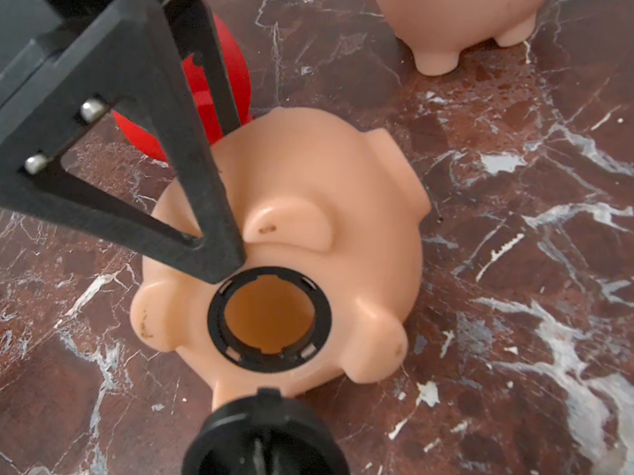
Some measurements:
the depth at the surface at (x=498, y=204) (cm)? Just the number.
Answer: 23.7
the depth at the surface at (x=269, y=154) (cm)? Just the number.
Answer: 15.1
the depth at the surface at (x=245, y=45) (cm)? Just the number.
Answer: 40.2
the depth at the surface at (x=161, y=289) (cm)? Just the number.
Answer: 14.4
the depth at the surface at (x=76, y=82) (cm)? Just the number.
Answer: 9.4
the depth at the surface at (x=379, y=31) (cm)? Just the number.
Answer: 35.0
